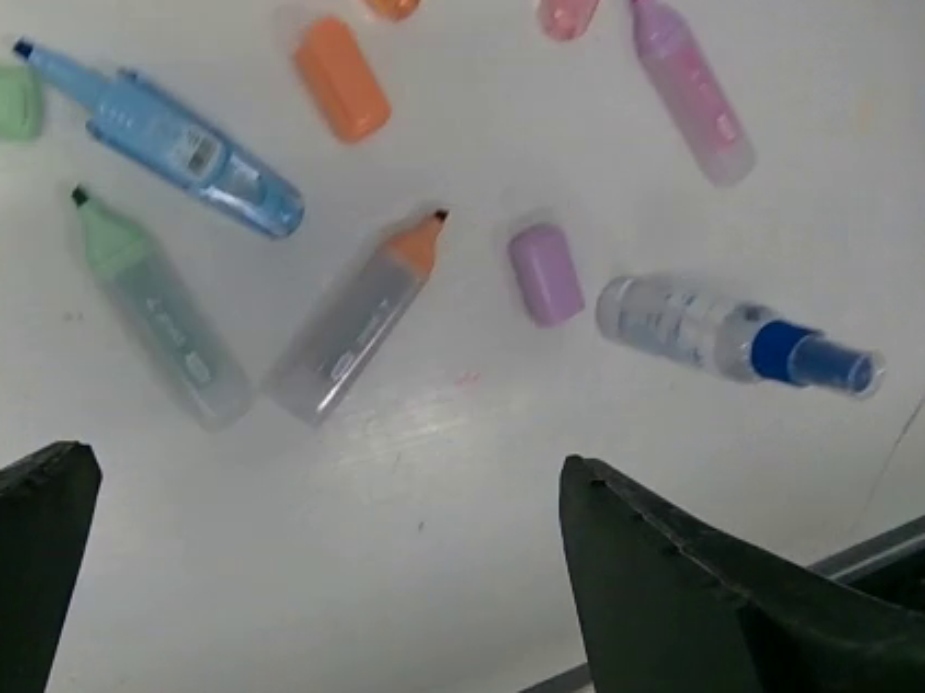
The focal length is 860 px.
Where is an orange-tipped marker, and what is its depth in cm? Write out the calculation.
Position in the image: (340, 343)
Edge pixels: (289, 410), (439, 210)
Apparent size = sqrt((439 - 289)**2 + (410 - 210)**2) = 250 px
Real size ~ 10.2 cm
Distance = focal length * real size / apparent size = 860 * 10.2 / 250 = 35.1 cm
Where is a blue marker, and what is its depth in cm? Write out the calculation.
Position in the image: (141, 121)
Edge pixels: (21, 40), (294, 227)
Apparent size = sqrt((294 - 21)**2 + (227 - 40)**2) = 331 px
Real size ~ 11.2 cm
Distance = focal length * real size / apparent size = 860 * 11.2 / 331 = 29.1 cm
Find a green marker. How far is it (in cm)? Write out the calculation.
Position in the image: (126, 255)
Edge pixels: (78, 187), (232, 419)
Apparent size = sqrt((232 - 78)**2 + (419 - 187)**2) = 278 px
Real size ~ 10.4 cm
Distance = focal length * real size / apparent size = 860 * 10.4 / 278 = 32.2 cm
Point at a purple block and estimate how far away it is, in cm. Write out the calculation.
Position in the image: (540, 253)
Edge pixels: (531, 227), (563, 322)
Apparent size = sqrt((563 - 531)**2 + (322 - 227)**2) = 100 px
Real size ~ 4.4 cm
Distance = focal length * real size / apparent size = 860 * 4.4 / 100 = 37.8 cm
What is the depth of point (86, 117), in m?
0.301
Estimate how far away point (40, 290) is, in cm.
30.9
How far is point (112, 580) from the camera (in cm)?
34.4
